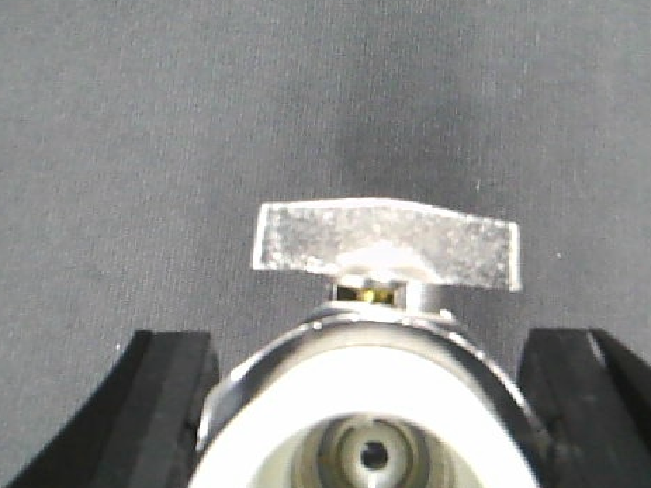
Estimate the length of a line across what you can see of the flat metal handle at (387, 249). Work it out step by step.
Physical span ≈ 1.5 cm
Edges: (386, 283), (389, 198)
Span in the image = sqrt((389 - 386)^2 + (283 - 198)^2) = 85 px
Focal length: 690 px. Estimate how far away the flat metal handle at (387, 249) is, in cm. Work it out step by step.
Distance from the camera = focal length * physical span / span in the image = 690 * 1.5 / 85 = 12.2 cm
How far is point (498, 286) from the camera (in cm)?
12.4
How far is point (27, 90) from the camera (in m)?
0.326
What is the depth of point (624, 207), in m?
0.319
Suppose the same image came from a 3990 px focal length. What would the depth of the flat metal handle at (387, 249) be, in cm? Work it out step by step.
Distance from the camera = focal length * physical span / span in the image = 3990 * 1.5 / 85 = 70.4 cm
